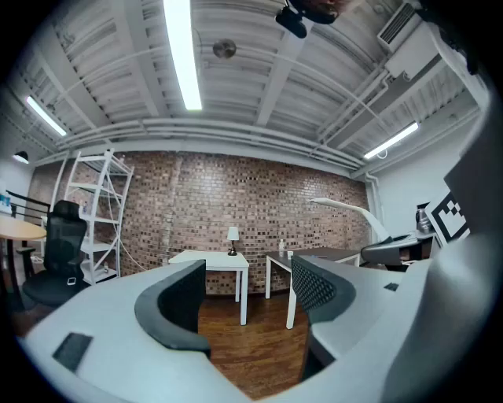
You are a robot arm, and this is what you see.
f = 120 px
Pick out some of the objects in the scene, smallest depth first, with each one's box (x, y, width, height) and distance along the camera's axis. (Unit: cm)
dark brown table: [266, 247, 94, 82], 130.2 cm
white table lamp: [227, 227, 12, 29], 151.4 cm

